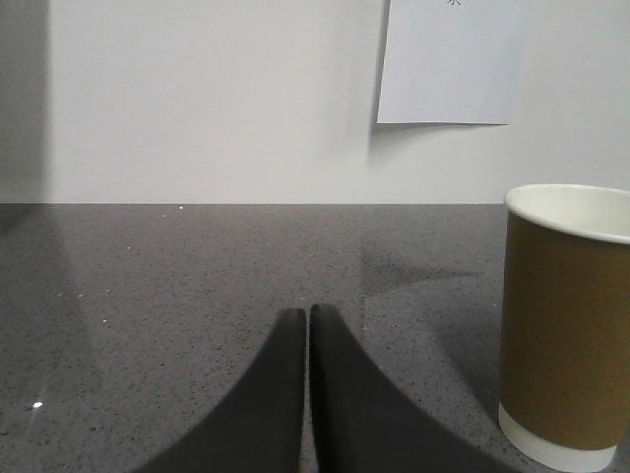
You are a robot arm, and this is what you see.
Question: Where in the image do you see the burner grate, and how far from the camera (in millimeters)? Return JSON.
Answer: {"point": null, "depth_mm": null}

